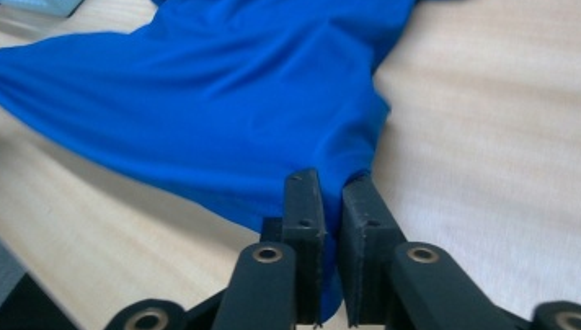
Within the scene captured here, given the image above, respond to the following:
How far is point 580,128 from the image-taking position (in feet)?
0.507

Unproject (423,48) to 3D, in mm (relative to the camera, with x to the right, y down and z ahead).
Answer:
(76, -67, 204)

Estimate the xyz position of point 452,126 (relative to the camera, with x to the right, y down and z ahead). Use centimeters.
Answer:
(8.1, -1.9, 17.6)

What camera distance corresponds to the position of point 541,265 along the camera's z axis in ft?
0.451

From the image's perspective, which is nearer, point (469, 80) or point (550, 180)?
point (550, 180)

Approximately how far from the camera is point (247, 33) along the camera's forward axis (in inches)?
9.90

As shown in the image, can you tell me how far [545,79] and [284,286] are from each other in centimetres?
17.7

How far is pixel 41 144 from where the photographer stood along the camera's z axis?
0.306 m

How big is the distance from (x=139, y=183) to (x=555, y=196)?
0.761 feet

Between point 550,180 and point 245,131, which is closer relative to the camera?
point 550,180

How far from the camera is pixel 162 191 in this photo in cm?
22.8

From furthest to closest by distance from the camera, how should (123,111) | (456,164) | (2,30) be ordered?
(2,30), (123,111), (456,164)

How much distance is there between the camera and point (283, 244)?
0.073m

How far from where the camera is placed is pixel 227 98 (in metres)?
0.230

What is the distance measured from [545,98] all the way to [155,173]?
0.202 metres

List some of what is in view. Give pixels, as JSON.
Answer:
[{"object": "blue cloth", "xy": [325, 193]}]

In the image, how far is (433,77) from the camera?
0.193m

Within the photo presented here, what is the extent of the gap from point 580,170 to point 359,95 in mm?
105
